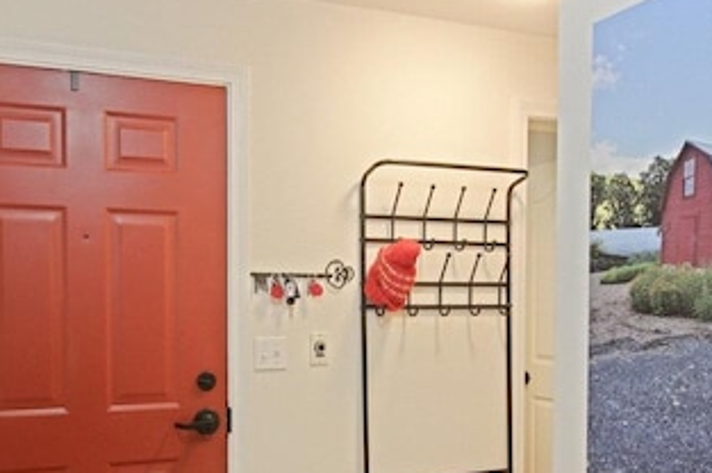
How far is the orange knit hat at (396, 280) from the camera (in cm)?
285.7
